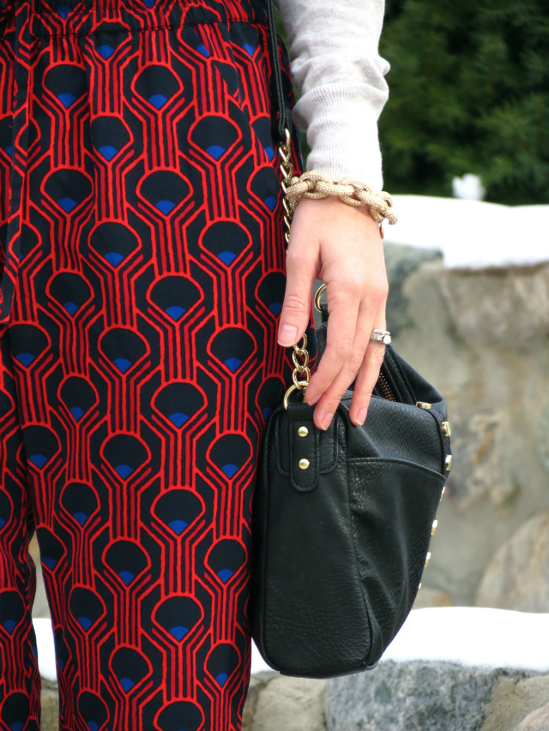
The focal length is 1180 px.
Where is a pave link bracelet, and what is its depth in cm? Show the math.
Location: (343, 192)
Endpoints: (290, 181), (391, 206)
Apparent size = √((391 - 290)² + (206 - 181)²) = 104 px
Actual size ≈ 7.5 cm
Depth = focal length × actual size / apparent size = 1180 × 7.5 / 104 = 85.1 cm
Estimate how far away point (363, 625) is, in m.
0.891
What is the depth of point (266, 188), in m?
0.872
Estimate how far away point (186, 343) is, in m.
0.858
